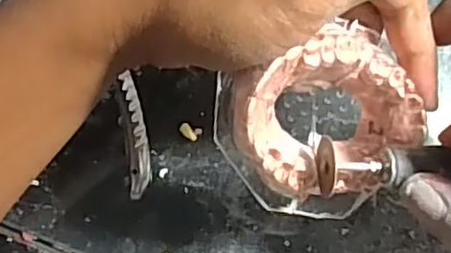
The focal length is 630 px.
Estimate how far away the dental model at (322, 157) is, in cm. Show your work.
Endpoints: (235, 171), (411, 80)
Actual size ≈ 7.7 cm
Apparent size = √((411 − 235)² + (171 − 80)²) = 198 px
Distance = focal length × actual size / apparent size = 630 × 7.7 / 198 = 24.5 cm
